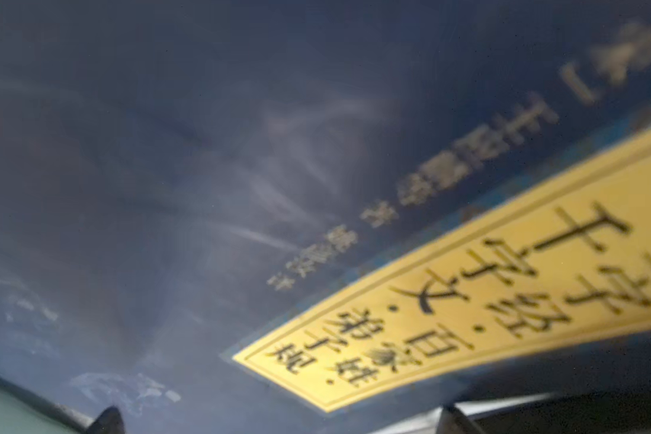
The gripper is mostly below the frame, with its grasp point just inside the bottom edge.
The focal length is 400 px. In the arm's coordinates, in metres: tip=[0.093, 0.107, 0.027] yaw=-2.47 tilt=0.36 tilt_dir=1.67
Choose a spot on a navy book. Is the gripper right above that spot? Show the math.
Navy book: at (169, 99)
Going straight down, the gripper lands at: (280, 396)
Offset right in the image ≈ -0.016 m
Offset up in the image ≈ 0.075 m
Image right, in the arm's axes = (cos(yaw), sin(yaw)) = (cos(-2.47), sin(-2.47)) = (-0.783, -0.622)
Image up, in the arm's axes = (-sin(yaw), cos(yaw)) = (0.622, -0.783)
Move = offset right · image right + offset up · image up = -0.016 · (-0.783, -0.622) + 0.075 · (0.622, -0.783) = (0.059, -0.049) m
Target = tip + move = (0.093, 0.107) + (0.059, -0.049) = (0.152, 0.058) m
Length of the move = √(0.059² + (-0.049)²) = 0.077 m
Lined up (within 0.02 m)? 0.077 ≥ 0.02, so no
